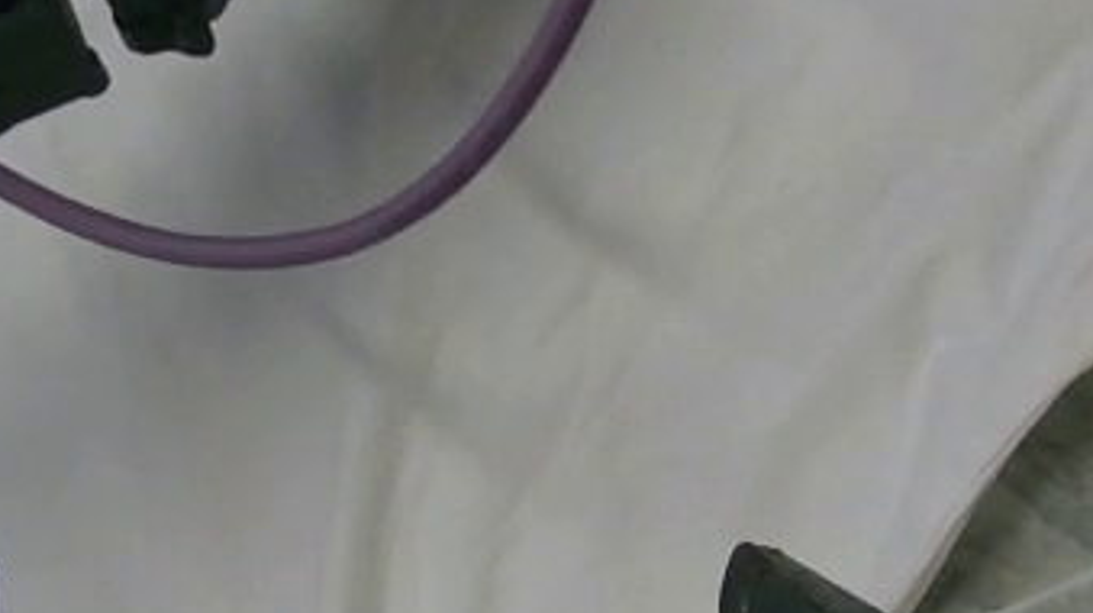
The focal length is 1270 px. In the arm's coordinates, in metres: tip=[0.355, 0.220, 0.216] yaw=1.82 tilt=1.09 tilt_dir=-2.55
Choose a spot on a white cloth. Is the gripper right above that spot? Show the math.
White cloth: pixel (991, 56)
Where the gripper would land: (822, 567)
Gap right in the image ≈ 0.045 m
Gap up in the image ≈ 0.121 m
Image right, in the arm's axes = (cos(yaw), sin(yaw)) = (cos(1.82), sin(1.82)) = (-0.247, 0.969)
Image up, in the arm's axes = (-sin(yaw), cos(yaw)) = (-0.969, -0.247)
Move = gap right × image right + gap up × image up = 0.045 × (-0.247, 0.969) + 0.121 × (-0.969, -0.247) = (-0.128, 0.014) m
Target = tip + move = (0.355, 0.220) + (-0.128, 0.014) = (0.227, 0.234) m
Length of the move = √((-0.128)² + 0.014²) = 0.129 m
Lined up (within 0.02 m)? 0.129 ≥ 0.02, so no
